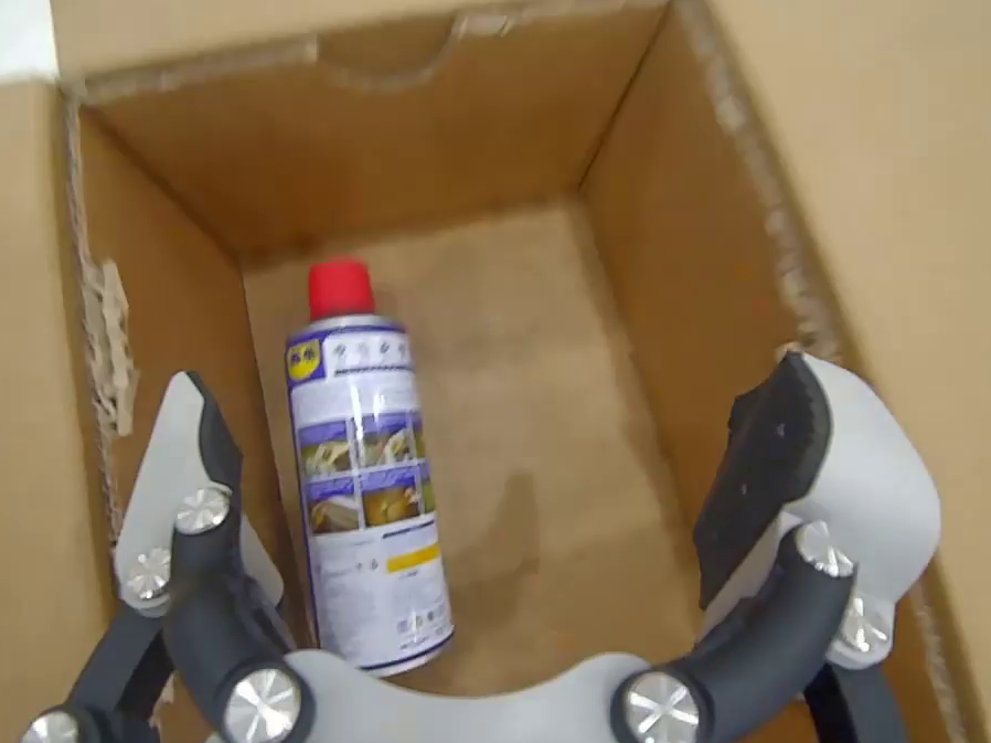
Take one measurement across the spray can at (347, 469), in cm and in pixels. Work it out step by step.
Actual span ≈ 5.8 cm
Edges: (299, 477), (426, 458)
Apparent span = √((426 − 299)² + (477 − 458)²) = 128 px
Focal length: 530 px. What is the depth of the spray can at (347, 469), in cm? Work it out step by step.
Distance from the camera = focal length × actual span / apparent span = 530 × 5.8 / 128 = 24.0 cm
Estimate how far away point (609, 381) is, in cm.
31.8
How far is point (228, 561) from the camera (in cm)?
7.9
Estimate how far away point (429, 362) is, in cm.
31.2
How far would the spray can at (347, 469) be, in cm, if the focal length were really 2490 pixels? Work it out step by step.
Distance from the camera = focal length × actual span / apparent span = 2490 × 5.8 / 128 = 112.8 cm
